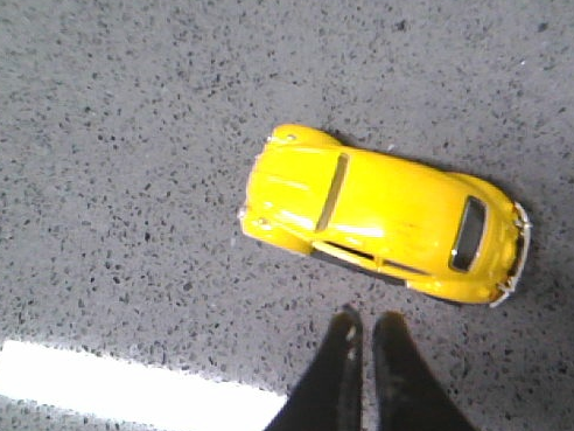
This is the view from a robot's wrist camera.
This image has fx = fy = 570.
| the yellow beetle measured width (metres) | 0.04 |
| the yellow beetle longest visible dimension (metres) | 0.11 |
